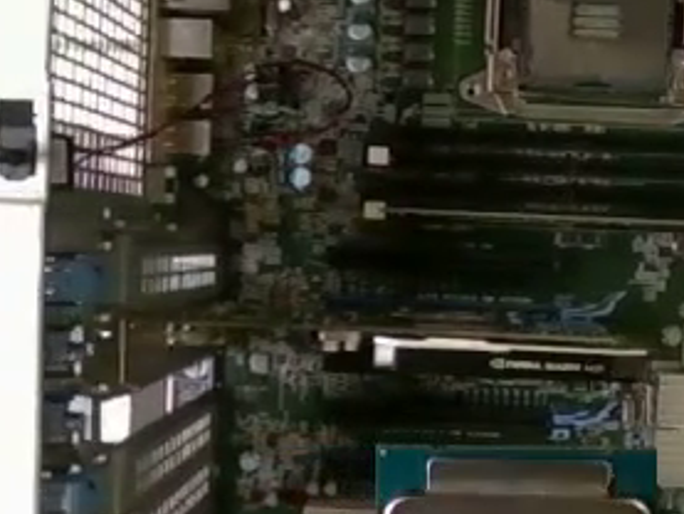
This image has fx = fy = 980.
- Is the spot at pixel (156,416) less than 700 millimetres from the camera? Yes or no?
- Yes.
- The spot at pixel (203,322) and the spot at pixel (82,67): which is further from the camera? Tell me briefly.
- The more distant is the spot at pixel (203,322).
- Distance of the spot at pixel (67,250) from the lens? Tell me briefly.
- I'd estimate 280 millimetres.
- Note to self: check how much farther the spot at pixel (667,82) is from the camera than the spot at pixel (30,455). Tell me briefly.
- Close to 120 millimetres.
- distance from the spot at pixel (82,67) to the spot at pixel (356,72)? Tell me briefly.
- About 122 millimetres apart.
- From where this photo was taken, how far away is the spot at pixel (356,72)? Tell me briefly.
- It's 385 millimetres away.
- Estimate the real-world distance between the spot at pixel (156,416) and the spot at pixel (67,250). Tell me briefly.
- Roughly 69 millimetres in a straight line.
